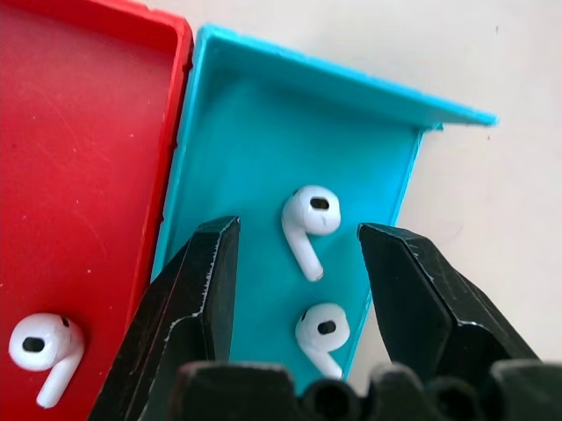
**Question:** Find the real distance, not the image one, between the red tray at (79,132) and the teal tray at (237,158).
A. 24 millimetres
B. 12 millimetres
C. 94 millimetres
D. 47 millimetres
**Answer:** D. 47 millimetres

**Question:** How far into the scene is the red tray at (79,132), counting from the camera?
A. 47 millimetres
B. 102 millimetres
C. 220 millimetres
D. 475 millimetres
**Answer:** B. 102 millimetres

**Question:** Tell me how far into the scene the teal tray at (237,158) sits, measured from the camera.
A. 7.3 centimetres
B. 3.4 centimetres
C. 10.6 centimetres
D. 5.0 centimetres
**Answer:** C. 10.6 centimetres

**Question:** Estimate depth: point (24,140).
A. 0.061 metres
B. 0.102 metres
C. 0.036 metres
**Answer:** B. 0.102 metres

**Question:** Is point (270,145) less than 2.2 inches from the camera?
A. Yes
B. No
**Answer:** B. No

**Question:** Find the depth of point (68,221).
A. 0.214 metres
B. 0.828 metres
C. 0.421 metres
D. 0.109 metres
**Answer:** D. 0.109 metres

